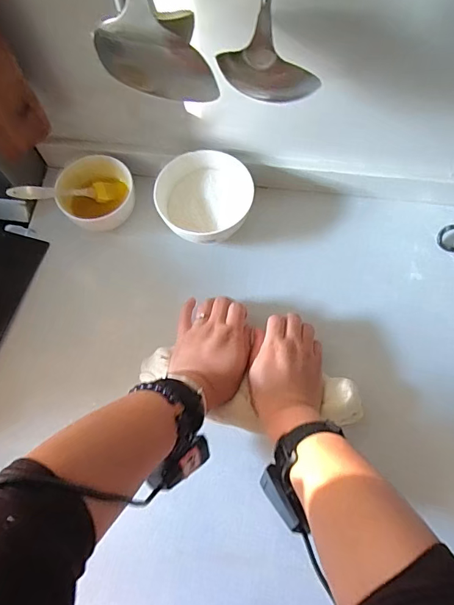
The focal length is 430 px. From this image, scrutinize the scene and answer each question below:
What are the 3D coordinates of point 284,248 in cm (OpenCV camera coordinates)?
(8.4, -7.9, 63.6)

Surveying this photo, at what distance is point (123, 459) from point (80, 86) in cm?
46.7

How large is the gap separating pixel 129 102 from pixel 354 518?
565 mm

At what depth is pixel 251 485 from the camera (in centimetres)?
51.4

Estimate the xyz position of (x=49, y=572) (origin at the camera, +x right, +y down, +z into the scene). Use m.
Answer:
(-0.104, 0.159, 0.255)

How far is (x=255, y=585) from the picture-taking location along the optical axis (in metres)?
0.478

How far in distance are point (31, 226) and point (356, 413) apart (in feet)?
1.698

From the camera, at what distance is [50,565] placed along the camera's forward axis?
256 mm

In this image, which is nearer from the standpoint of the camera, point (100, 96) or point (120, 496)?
point (120, 496)

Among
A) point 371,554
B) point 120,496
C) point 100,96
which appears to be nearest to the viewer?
point 371,554

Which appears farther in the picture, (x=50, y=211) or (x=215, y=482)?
(x=50, y=211)

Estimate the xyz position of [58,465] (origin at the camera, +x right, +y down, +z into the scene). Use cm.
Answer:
(-11.2, 10.9, 28.8)

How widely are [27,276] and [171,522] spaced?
0.377 meters

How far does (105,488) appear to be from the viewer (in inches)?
12.50

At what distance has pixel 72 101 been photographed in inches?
22.16

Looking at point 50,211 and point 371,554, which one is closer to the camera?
point 371,554

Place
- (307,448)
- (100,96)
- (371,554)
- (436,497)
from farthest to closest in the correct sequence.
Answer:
(100,96) → (436,497) → (307,448) → (371,554)

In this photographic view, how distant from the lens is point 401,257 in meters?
0.608

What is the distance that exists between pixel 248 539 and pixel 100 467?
26.5cm

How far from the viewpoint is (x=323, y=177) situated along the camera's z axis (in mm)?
632

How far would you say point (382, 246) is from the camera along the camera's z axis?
2.017ft

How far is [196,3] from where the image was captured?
1.339 feet

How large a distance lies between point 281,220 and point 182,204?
0.476ft
